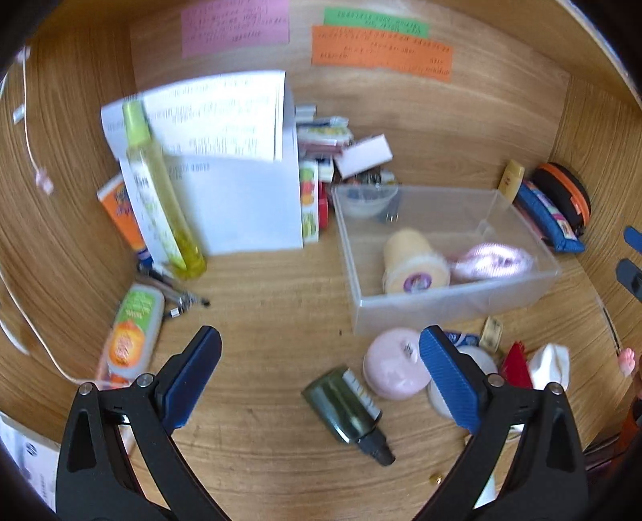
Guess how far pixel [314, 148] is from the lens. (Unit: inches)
around 9.4 inches
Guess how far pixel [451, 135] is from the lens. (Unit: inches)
around 13.1 inches
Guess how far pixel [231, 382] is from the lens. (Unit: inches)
around 7.7 inches
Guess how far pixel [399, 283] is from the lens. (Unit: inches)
around 8.6 inches
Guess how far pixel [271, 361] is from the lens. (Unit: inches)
around 8.3 inches
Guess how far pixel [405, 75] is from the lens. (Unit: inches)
around 10.5 inches
